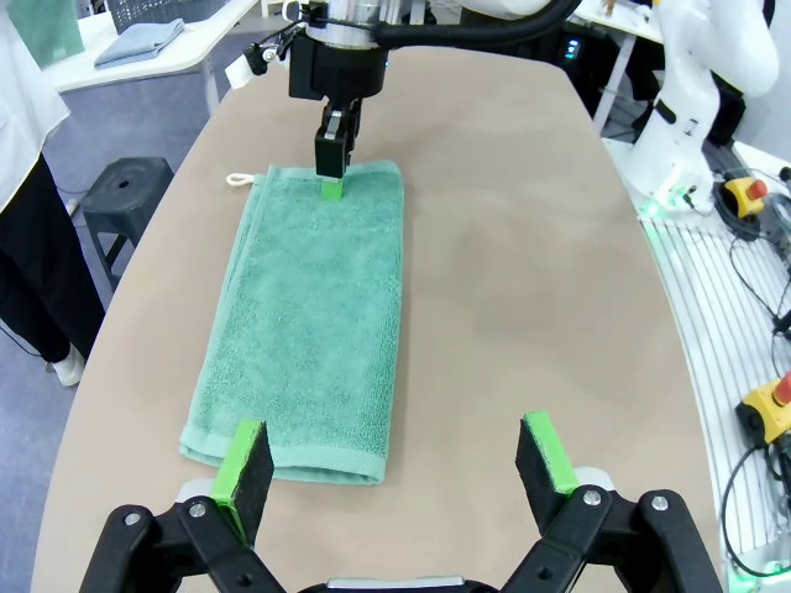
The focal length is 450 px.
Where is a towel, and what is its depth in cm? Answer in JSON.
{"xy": [315, 335], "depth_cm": 39.1}
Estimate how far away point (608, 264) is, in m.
0.467
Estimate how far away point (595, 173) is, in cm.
56.5
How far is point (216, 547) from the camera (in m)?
0.080
